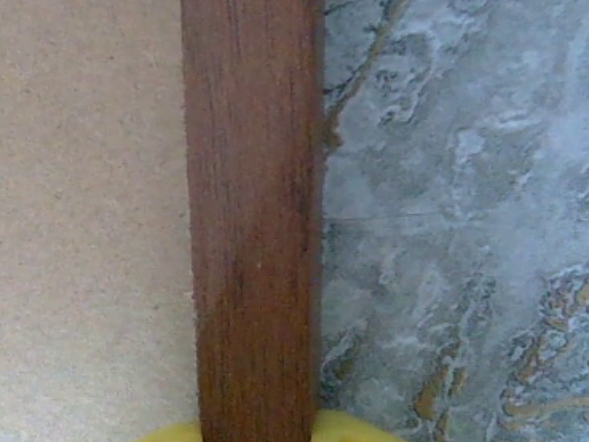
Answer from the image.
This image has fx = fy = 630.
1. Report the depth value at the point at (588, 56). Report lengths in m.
Approximately 0.080 m
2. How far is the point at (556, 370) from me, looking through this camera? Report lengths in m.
Approximately 0.092 m
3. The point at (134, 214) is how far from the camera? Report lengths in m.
Approximately 0.093 m
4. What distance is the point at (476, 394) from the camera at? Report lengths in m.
Approximately 0.095 m
